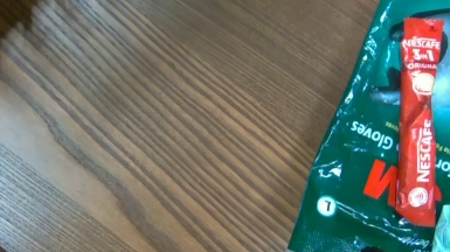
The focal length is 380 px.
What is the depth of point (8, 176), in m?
0.299
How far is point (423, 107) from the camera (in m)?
0.277
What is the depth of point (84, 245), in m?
0.296
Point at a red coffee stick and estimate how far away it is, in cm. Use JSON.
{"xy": [424, 29], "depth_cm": 28.5}
